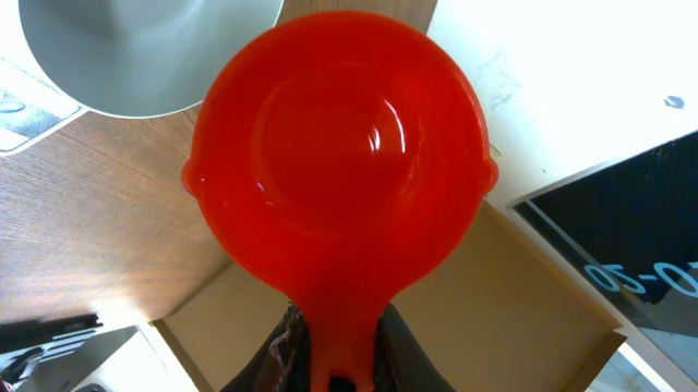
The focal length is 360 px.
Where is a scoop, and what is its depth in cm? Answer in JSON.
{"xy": [340, 169], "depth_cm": 9.4}
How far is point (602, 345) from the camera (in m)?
0.81
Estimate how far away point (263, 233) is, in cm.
8.7
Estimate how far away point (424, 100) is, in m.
0.09
